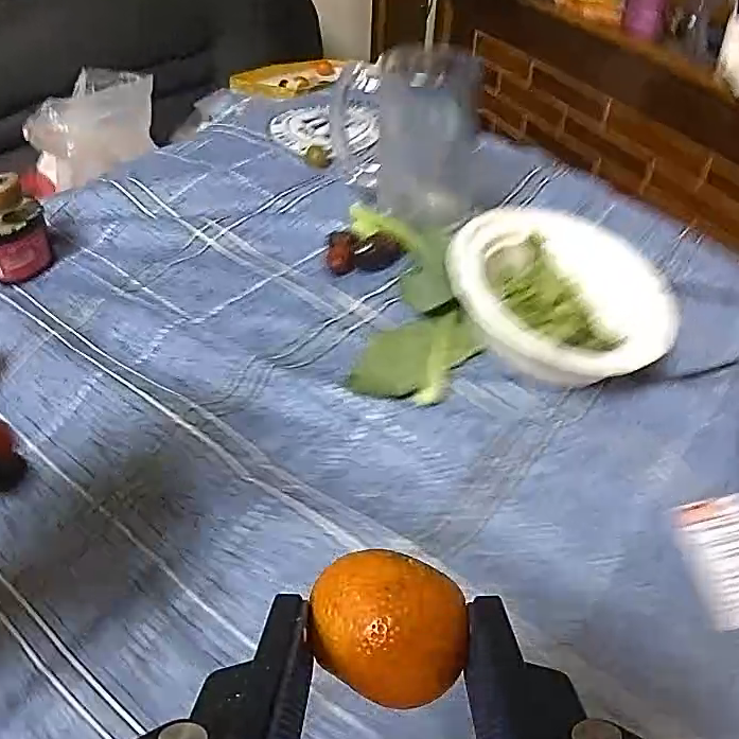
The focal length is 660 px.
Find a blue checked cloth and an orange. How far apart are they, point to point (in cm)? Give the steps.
Blue checked cloth: pixel (168, 374), depth ≈ 40.7 cm
Orange: pixel (386, 628), depth ≈ 10.5 cm
Difference in the image plane ≈ 15.9 cm
Depth difference = 40.7 − 10.5 = 30.2 cm
Total distance = √(difference in the image plane² + depth difference²) = √(15.9² + 30.2²) = 34.1 cm
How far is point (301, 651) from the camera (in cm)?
10.0
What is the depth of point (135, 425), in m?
0.376
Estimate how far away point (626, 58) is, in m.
0.798
